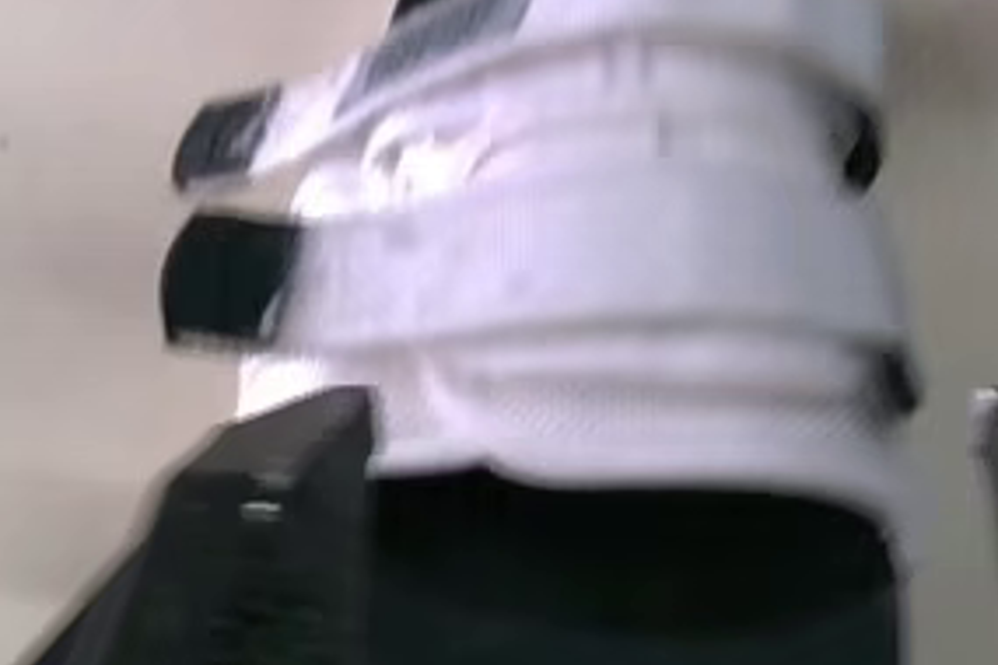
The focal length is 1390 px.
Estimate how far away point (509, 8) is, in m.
0.190
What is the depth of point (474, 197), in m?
0.170
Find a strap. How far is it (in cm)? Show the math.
Location: (642, 246)
Endpoints: (184, 233), (899, 295)
Span in the image = √((899 − 184)² + (295 − 233)²) = 718 px
Real span ≈ 9.1 cm
Depth = focal length × real span ÷ span in the image = 1390 × 9.1 ÷ 718 = 17.6 cm
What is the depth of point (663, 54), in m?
0.182
